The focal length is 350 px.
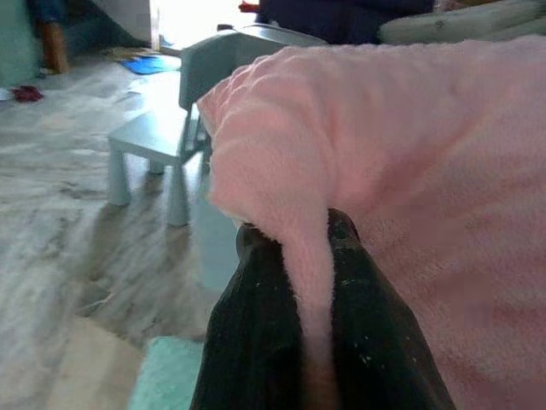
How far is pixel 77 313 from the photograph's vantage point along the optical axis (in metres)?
0.966

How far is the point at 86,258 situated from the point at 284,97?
1.185 metres

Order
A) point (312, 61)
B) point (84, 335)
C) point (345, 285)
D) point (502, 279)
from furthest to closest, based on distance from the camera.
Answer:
1. point (84, 335)
2. point (312, 61)
3. point (502, 279)
4. point (345, 285)

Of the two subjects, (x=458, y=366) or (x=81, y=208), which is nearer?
(x=458, y=366)

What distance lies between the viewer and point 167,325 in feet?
3.218

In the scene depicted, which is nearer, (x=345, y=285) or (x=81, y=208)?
(x=345, y=285)

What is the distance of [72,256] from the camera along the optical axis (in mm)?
1105

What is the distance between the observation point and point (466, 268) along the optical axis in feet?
0.287

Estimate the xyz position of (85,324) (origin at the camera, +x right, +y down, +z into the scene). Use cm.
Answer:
(-52.0, 32.0, 94.7)

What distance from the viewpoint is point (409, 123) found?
0.120 m

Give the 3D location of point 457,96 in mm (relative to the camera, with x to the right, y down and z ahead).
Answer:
(66, -40, 127)

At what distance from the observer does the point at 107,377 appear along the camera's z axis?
863mm

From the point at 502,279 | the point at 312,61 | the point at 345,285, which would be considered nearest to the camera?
the point at 345,285

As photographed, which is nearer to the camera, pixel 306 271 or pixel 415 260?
pixel 306 271

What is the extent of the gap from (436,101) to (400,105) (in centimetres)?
1.4

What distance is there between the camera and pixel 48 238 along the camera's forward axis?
114.4 cm

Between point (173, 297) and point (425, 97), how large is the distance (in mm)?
1047

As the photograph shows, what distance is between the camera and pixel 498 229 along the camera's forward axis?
9.2 centimetres

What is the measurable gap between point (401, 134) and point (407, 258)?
44 millimetres

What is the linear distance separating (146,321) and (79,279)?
256 mm

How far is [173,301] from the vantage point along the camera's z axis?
104.3 cm

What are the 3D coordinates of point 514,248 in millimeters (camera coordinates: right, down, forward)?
(59, 10, 87)

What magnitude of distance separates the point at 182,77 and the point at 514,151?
3.031 feet
